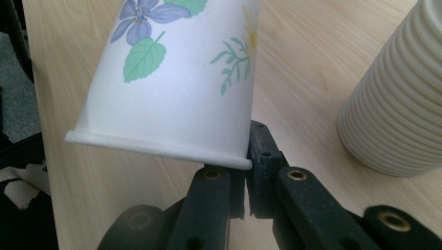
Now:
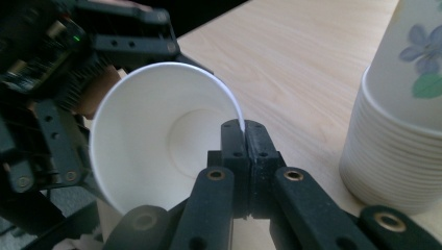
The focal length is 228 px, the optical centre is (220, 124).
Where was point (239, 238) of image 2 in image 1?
hidden
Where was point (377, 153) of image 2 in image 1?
[408, 102]
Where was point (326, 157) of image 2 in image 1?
[324, 107]
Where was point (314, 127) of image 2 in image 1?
[315, 71]
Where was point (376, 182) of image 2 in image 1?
[387, 139]
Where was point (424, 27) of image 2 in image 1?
out of view
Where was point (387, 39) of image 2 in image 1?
out of view
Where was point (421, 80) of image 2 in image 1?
out of view
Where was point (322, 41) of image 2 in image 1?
out of view
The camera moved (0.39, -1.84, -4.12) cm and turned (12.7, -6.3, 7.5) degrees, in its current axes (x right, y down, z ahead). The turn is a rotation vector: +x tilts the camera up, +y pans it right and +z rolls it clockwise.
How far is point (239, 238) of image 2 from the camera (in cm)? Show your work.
In image 1: hidden, so can't triangulate
Depth ≈ 19.4 cm
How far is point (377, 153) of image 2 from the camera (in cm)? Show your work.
In image 1: (408, 102)
Lens distortion: small
With the camera's turn undone = (408, 102) rotated by (-12.7, 6.3, -7.5) degrees = (451, 124)
Shift in x = 451 - 377 = 74 px
Pixels from centre = 451 - 220 = 231 px
Depth = (focal length × move right - pixels from centre × move ahead) / shift = (228 × 0.39 - 231 × (-4.12)) / 74 = (88.92 - (-951.72)) / 74 = 1040.64 / 74 = 14.1 cm
